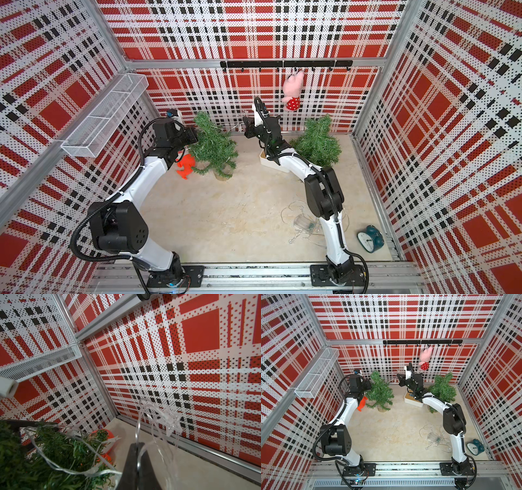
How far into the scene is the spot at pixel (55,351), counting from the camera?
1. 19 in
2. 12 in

1.

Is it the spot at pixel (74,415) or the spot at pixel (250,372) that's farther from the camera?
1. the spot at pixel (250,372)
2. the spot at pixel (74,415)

2.

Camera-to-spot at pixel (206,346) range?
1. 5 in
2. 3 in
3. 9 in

3.

